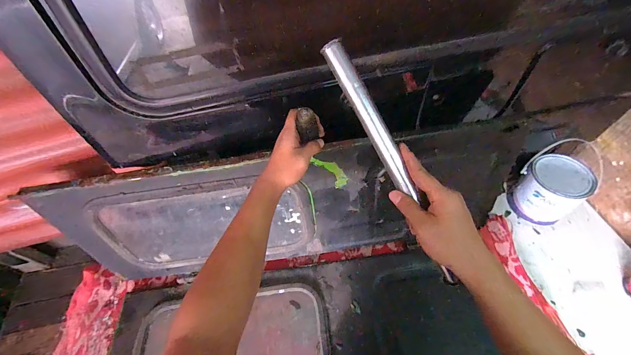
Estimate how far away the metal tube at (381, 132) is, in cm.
34.7
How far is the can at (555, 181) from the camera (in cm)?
81.4
